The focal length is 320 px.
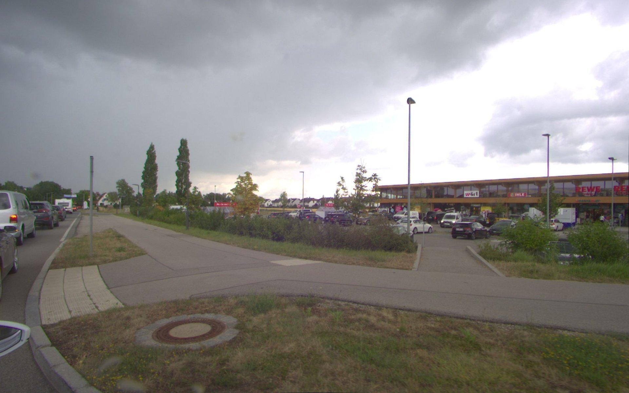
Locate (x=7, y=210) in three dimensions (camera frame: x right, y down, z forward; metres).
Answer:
(-10.60, 0.26, 11.09)

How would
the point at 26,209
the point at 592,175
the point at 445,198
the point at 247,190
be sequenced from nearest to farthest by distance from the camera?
the point at 26,209 → the point at 247,190 → the point at 592,175 → the point at 445,198

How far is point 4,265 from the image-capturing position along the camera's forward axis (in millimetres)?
5301

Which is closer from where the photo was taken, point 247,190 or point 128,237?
point 128,237

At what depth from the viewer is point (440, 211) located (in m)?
71.1

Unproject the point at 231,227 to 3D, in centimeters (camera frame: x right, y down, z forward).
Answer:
(-664, 191, 2545)

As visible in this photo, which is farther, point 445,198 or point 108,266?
point 445,198

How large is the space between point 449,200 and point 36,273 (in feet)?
230

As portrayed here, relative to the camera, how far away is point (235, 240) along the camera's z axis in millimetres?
13082

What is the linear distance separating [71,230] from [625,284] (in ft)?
72.2

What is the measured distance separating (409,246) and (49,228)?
20.6 m

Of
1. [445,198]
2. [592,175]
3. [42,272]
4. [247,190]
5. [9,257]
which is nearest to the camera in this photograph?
[9,257]

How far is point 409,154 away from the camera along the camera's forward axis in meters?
17.7

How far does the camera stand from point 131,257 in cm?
858

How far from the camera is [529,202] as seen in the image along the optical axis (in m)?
56.1

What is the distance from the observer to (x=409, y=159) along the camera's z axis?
58.0 ft

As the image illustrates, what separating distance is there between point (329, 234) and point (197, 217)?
19.1m

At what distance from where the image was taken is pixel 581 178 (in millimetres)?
55129

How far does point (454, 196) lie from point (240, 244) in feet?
241

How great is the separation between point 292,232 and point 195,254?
31.2 feet

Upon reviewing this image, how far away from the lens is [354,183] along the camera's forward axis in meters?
15.1

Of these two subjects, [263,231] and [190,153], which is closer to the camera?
[263,231]

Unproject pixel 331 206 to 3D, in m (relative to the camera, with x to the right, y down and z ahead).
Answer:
(2.77, 0.60, 53.33)
